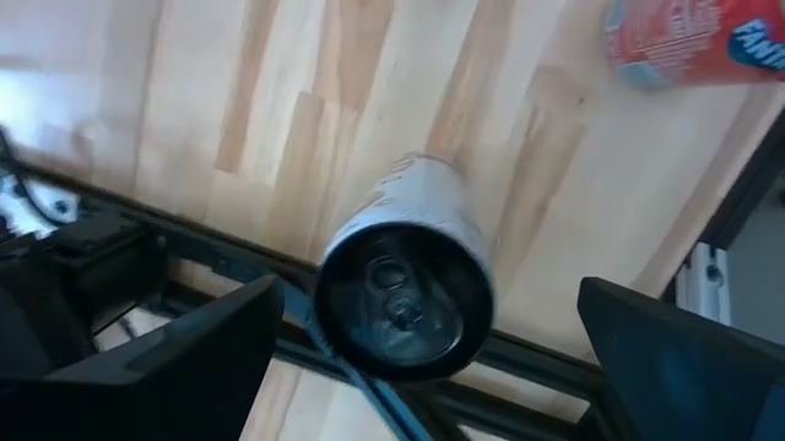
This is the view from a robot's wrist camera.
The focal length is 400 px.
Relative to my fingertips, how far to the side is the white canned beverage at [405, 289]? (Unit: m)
left: 0.007
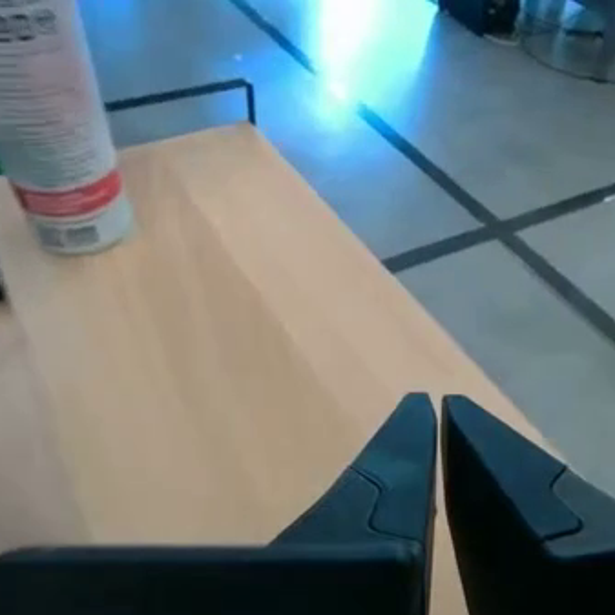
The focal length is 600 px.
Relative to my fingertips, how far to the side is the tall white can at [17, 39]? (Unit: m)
left: 0.180
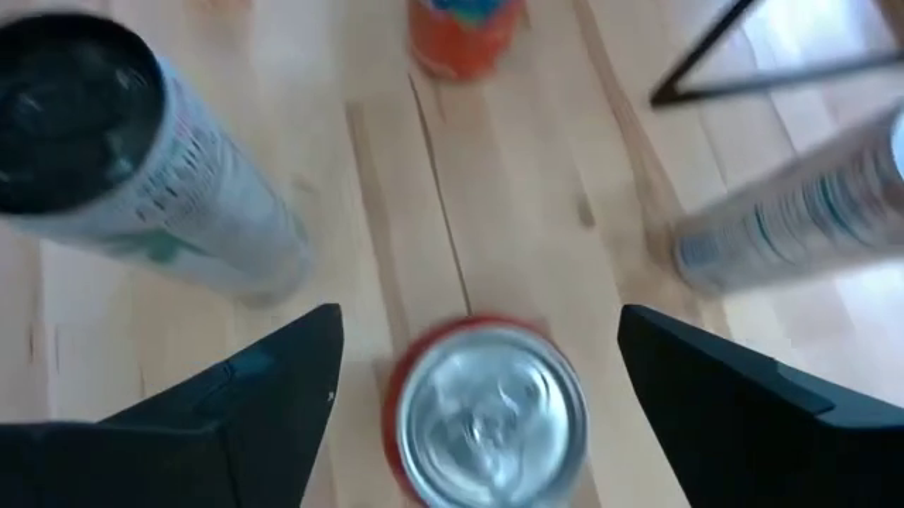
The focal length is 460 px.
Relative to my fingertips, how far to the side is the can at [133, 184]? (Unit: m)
left: 0.087
